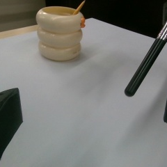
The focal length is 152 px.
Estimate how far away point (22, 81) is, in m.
0.280
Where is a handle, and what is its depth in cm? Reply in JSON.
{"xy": [147, 65], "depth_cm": 16.7}
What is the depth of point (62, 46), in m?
0.322
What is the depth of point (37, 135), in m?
0.196
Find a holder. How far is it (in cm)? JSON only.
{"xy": [59, 33], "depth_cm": 30.7}
